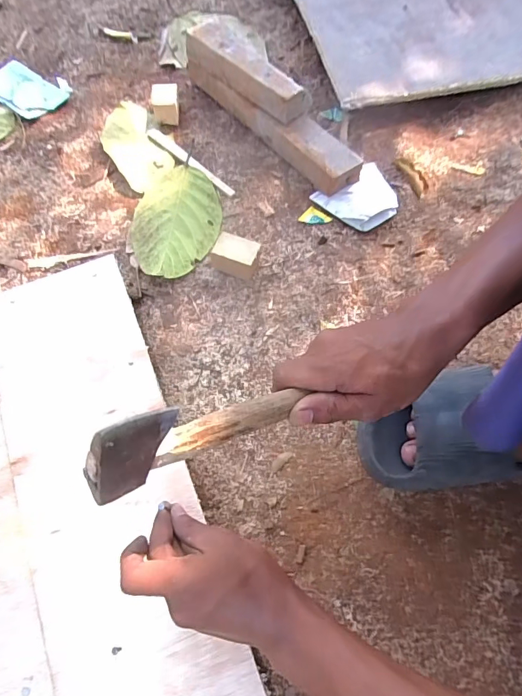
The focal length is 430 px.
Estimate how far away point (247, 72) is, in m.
0.62
